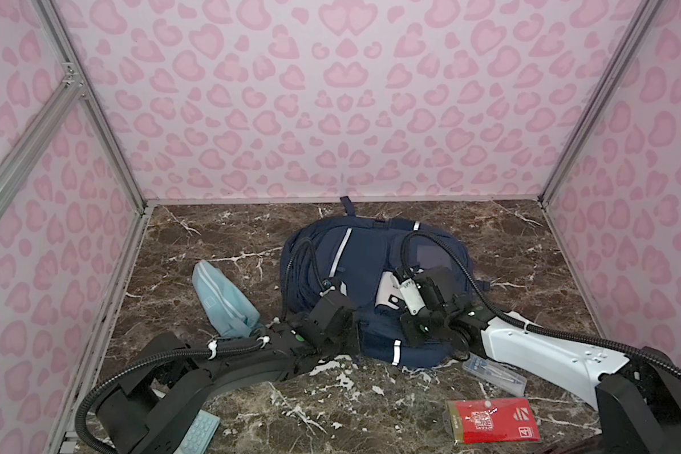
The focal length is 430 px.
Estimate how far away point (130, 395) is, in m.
0.477
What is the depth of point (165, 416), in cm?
45.0
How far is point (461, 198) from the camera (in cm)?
124.4
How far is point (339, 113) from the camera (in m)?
1.060
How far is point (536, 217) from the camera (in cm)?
119.4
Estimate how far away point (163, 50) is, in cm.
93.5
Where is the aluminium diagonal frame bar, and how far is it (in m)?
(69, 86), 0.913 m
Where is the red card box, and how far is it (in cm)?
(473, 422), 83.5 cm
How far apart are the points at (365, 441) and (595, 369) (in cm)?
47.7
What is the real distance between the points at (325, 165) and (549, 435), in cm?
80.3
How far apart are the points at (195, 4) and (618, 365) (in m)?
0.940
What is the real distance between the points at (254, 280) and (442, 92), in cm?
64.2
